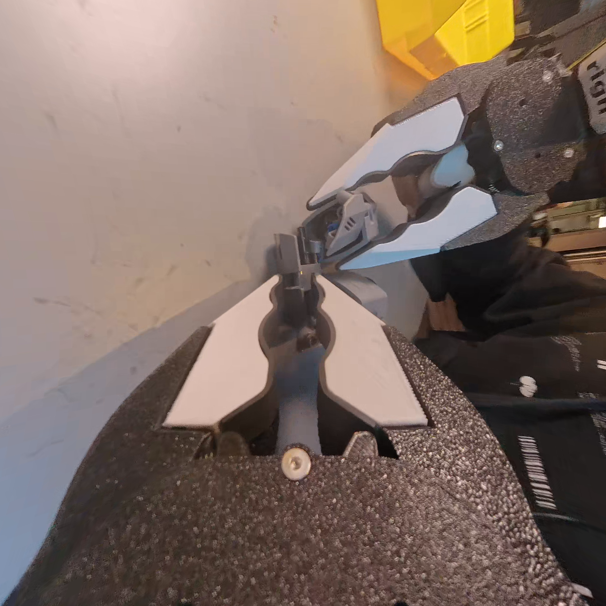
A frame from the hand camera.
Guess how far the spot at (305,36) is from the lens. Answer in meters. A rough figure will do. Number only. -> 0.18
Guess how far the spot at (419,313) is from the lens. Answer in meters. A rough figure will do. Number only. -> 0.36
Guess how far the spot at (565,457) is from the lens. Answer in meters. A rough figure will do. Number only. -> 0.20
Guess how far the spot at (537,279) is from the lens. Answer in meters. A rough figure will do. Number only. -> 0.34
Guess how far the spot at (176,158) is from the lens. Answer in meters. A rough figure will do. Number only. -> 0.11
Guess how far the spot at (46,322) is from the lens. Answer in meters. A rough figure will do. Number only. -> 0.08
